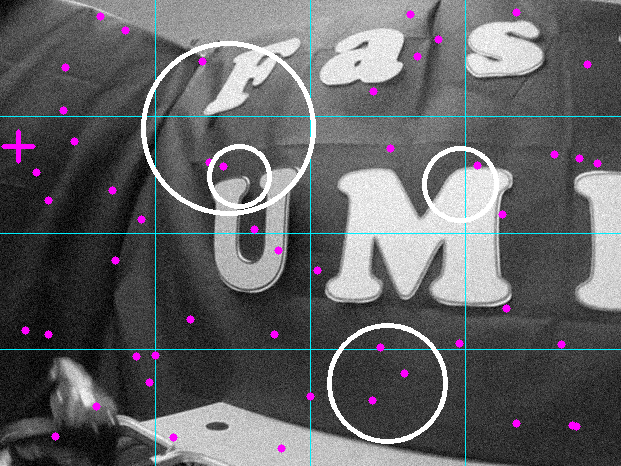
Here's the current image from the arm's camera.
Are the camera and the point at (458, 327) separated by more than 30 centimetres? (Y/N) Y
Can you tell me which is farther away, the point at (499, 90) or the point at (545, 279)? point at (499, 90)
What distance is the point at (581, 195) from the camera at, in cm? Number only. 57.5
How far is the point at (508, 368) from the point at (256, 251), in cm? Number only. 61.2
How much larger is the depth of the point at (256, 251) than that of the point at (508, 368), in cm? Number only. 33.0
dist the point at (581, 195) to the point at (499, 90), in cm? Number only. 33.6
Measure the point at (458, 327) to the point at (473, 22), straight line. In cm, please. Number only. 88.9
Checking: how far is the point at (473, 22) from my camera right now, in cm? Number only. 82.9
